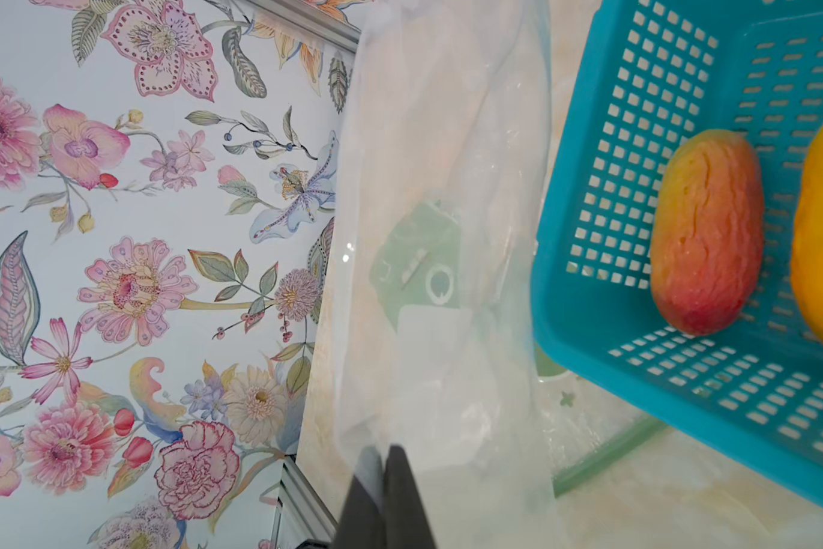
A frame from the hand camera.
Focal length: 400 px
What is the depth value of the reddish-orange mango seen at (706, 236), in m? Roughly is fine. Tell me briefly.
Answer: 0.23 m or so.
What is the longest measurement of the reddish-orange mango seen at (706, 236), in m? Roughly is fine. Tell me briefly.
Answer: Around 0.11 m long.
